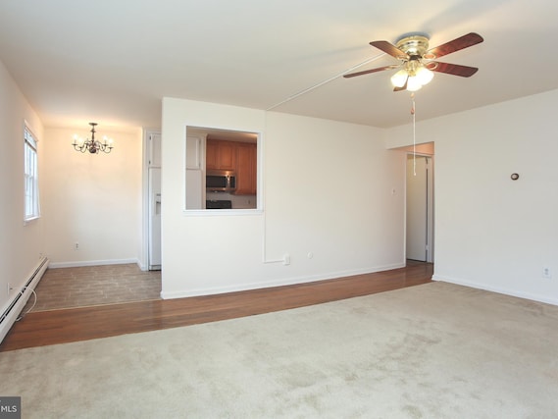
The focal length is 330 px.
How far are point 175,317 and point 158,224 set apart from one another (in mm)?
2707

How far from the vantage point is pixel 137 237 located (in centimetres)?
640

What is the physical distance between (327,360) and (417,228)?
17.3 ft

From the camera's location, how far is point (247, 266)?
4638 millimetres

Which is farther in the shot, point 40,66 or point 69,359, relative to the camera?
point 40,66

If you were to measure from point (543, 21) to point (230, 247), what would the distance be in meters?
3.81

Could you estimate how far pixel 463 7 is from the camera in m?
2.21

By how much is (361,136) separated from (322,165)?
3.28 feet

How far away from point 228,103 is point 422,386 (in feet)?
12.2

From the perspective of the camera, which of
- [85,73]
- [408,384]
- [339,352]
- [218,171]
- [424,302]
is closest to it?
[408,384]

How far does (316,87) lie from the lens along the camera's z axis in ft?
12.3

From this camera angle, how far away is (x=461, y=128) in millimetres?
4869

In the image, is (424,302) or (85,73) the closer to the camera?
(85,73)

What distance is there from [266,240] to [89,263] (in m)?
3.75

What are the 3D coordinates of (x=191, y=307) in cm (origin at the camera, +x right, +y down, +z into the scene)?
(-102, 114, 375)

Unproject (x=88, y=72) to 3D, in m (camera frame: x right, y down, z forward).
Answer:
(-1.91, -1.38, 3.19)

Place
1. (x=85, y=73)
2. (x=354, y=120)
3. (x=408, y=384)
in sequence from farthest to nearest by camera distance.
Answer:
(x=354, y=120)
(x=85, y=73)
(x=408, y=384)

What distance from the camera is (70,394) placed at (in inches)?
77.9

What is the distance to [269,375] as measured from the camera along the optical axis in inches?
89.5

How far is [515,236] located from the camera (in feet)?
14.3

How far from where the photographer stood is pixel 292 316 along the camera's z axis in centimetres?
347

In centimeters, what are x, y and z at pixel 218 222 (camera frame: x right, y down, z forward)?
(-83, 17, 440)

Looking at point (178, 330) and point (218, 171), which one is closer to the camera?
point (178, 330)
